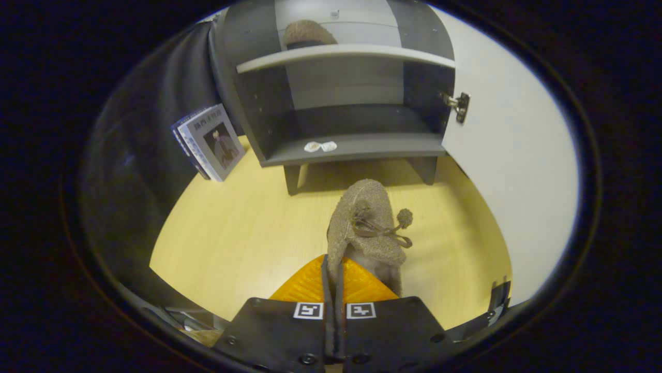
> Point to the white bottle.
Not visible.
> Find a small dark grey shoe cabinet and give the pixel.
(341, 103)
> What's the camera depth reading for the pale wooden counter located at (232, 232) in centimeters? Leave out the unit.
33.3
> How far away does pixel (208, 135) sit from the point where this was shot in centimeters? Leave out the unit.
36.9
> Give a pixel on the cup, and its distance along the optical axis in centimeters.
Not in the image.
